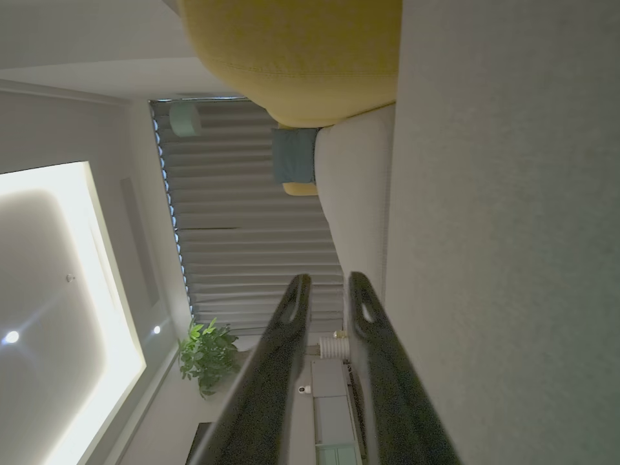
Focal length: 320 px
At what distance from the camera does the spot at pixel <183, 51> appear? A rough figure will do. Answer: About 6 feet.
Need the farther of the spot at pixel <198, 232> and the spot at pixel <453, 42> from the camera. Answer: The spot at pixel <198, 232>.
What's the depth to the spot at pixel <50, 305>? A rough figure will do. Answer: About 8 feet.
